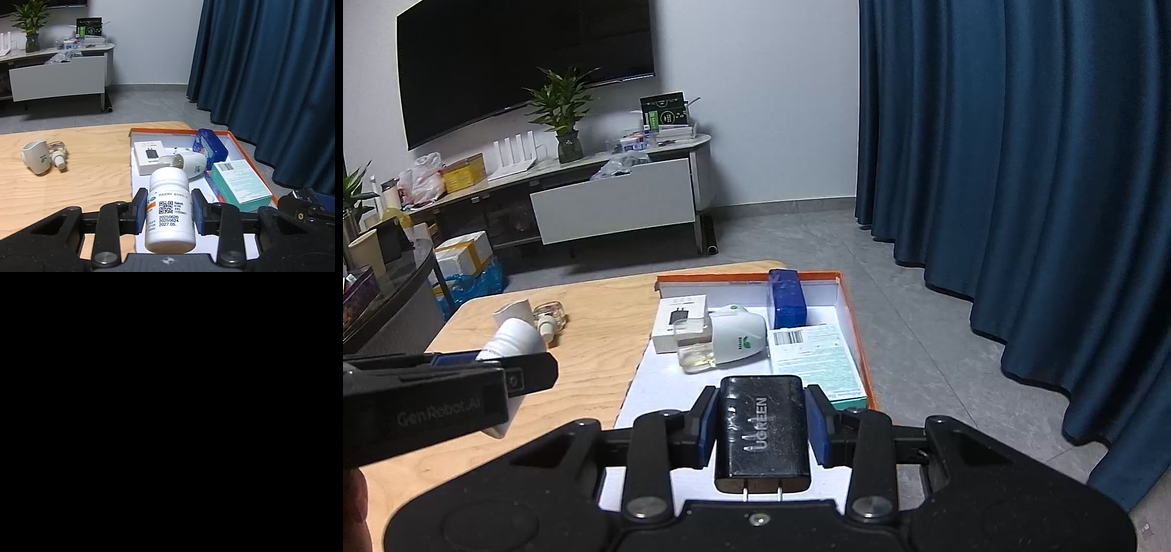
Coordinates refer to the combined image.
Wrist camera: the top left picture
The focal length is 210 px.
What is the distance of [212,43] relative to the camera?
1.43 metres

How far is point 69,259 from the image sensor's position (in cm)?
5.3

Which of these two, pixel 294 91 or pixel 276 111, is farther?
pixel 276 111

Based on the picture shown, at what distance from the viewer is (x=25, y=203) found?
296 millimetres

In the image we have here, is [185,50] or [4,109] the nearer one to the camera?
[4,109]

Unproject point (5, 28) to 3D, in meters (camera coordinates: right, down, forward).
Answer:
(-1.216, -0.828, 1.121)

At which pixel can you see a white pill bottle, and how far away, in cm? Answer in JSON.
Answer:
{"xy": [169, 213], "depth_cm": 12.3}

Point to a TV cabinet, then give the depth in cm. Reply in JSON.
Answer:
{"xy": [56, 78], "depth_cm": 111.0}

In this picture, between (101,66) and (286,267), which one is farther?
(101,66)

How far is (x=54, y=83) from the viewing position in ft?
3.68

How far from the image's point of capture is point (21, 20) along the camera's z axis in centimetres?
101.7

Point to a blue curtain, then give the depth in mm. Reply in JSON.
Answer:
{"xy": [300, 64], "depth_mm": 847}

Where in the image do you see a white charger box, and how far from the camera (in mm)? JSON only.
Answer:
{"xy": [149, 157], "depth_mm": 406}

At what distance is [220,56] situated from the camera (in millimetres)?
1441

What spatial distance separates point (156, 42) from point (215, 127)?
0.85 metres

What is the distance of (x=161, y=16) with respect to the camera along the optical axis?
1530mm

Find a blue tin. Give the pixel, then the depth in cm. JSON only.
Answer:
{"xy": [209, 147], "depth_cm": 41.2}

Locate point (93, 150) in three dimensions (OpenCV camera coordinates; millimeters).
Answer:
(-162, 30, 452)

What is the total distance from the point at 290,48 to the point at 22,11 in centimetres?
157.4

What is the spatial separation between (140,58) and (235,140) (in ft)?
4.72

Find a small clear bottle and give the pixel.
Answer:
(58, 154)

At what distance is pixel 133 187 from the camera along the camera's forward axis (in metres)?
0.37

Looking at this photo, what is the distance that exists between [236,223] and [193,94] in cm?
172.6
